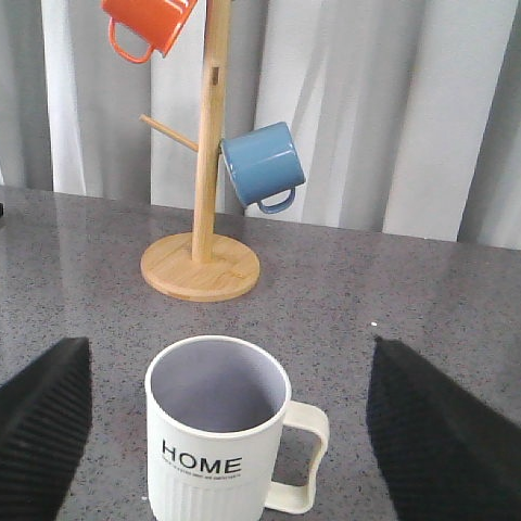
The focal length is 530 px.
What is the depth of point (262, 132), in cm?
52.0
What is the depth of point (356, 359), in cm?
48.1
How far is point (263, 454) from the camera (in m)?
0.29
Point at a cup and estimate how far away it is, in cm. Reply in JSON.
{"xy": [217, 447], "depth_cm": 27.5}
